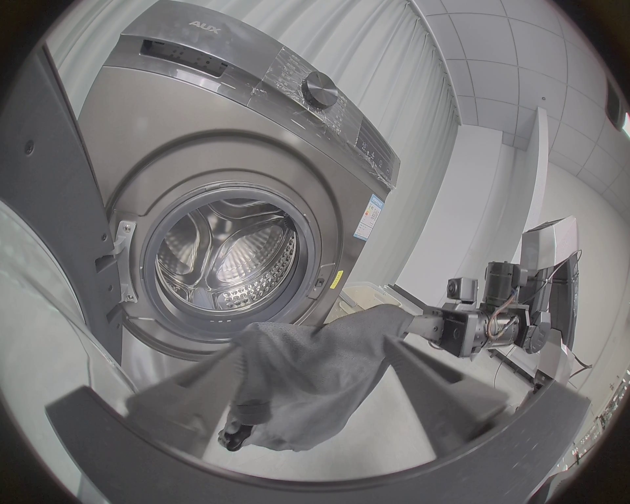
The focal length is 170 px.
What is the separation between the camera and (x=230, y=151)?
0.632 ft

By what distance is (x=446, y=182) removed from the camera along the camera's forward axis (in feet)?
6.34

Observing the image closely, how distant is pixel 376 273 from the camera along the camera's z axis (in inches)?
73.97

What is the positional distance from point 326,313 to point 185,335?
36.6cm

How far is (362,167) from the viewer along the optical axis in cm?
31.8

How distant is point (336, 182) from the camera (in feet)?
0.99

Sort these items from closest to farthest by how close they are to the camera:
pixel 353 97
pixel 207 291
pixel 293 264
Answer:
pixel 293 264, pixel 207 291, pixel 353 97

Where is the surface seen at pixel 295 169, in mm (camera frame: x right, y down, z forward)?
(-30, -130, 256)

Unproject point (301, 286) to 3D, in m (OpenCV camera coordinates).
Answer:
(-0.030, 0.083, 0.387)

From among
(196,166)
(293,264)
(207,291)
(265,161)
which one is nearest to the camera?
(196,166)

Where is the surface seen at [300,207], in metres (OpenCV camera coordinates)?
(-0.026, -0.076, 0.293)

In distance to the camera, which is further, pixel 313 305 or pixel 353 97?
pixel 353 97

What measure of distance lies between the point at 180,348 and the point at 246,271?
12.88 inches

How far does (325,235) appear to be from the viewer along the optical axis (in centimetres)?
35.9

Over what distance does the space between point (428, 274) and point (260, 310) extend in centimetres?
235.3

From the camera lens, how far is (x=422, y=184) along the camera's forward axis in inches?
63.94

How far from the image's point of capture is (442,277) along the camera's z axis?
1.92 meters

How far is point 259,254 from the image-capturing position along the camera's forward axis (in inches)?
23.26

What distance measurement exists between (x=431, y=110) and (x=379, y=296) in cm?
189.3

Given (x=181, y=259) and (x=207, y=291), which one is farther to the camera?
(x=207, y=291)

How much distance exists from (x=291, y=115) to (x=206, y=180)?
0.481 feet

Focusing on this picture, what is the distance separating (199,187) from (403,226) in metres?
1.94

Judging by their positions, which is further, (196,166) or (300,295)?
(300,295)
